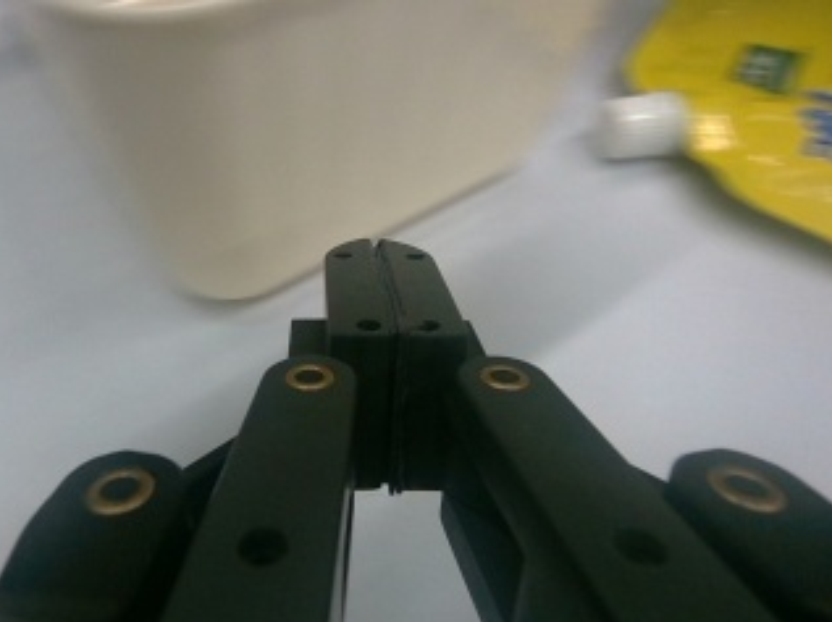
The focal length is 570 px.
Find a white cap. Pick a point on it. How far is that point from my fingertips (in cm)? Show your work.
Where the fingertips would meet: at (364, 290), depth ≈ 10.8 cm
White cap: at (641, 124), depth ≈ 18.5 cm
Ahead = object depth - fingertip depth = 18.5 - 10.8 = 7.7 cm
Right of the fingertips ≈ 9.4 cm
Down from the fingertips ≈ -5.8 cm
Distance = √(ahead² + right² + down²) = √(7.7² + 9.4² + (-5.8)²) = 13.5 cm
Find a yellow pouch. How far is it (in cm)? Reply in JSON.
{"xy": [772, 69], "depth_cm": 21.0}
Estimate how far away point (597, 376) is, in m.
0.152
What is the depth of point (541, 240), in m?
0.178
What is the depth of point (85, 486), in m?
0.061
